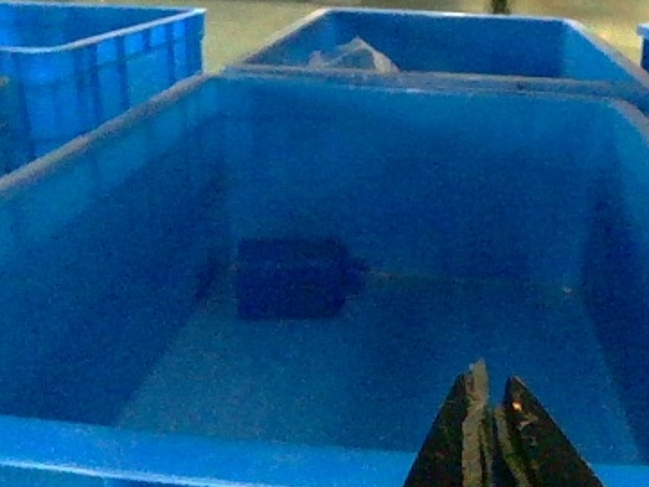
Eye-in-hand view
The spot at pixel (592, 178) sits 52cm from the camera.
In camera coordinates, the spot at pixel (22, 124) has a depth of 69cm.
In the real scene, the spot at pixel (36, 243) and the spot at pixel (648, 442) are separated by 31cm, point to point.
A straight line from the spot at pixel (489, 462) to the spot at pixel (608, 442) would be 34cm long.
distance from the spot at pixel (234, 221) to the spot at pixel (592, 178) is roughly 28cm
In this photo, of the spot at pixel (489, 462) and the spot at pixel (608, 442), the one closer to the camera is the spot at pixel (489, 462).
